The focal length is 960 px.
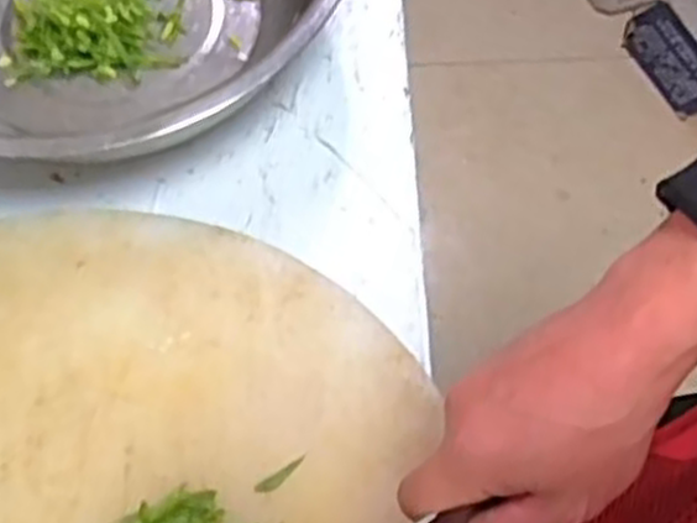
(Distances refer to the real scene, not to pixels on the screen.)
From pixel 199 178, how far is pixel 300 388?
18.5cm

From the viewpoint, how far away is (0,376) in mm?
555

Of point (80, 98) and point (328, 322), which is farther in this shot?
point (80, 98)

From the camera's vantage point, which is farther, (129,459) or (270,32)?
(270,32)

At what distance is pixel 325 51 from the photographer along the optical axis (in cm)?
71.3

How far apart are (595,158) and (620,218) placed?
12.6 centimetres

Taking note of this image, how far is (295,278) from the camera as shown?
57.4cm

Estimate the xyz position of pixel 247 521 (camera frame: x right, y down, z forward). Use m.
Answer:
(-0.050, 0.131, 0.518)

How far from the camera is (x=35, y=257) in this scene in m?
0.58

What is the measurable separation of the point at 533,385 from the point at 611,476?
46 mm

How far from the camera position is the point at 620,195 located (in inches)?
64.17

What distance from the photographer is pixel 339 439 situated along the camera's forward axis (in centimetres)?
53.1

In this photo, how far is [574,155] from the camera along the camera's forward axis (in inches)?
66.09

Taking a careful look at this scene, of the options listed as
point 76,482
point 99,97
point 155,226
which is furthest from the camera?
point 99,97

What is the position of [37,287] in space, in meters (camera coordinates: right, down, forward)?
(-0.177, 0.013, 0.578)

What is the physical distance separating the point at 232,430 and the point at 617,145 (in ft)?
4.31

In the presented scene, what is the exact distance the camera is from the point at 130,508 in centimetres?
52.0

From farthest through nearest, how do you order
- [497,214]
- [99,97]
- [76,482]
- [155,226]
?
[497,214] → [99,97] → [155,226] → [76,482]

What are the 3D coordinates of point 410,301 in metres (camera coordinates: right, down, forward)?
(0.041, 0.024, 0.621)

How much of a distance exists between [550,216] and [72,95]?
1.07 metres

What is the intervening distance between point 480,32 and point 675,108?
1.305 ft

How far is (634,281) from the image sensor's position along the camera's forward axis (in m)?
0.38

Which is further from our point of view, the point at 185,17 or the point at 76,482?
the point at 185,17
